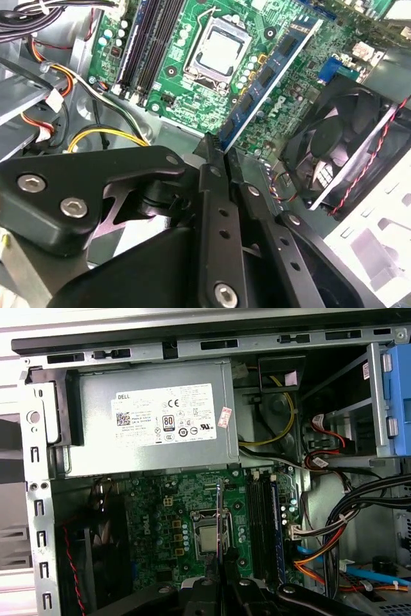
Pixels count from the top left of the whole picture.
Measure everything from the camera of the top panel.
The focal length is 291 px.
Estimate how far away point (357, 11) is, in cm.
20.9
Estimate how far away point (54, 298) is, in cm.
5.6
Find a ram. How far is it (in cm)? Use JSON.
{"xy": [272, 72], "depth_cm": 15.1}
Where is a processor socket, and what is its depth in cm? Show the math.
Pixel: (218, 47)
Opposite edges: (196, 41), (240, 61)
Size in the image = sqrt((240 - 196)**2 + (61 - 41)**2) = 48 px
Real size ~ 4.8 cm
Depth = focal length * real size / size in the image = 291 * 4.8 / 48 = 29.1 cm
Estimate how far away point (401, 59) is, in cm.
23.1
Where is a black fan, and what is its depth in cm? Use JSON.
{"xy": [335, 138], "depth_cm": 22.1}
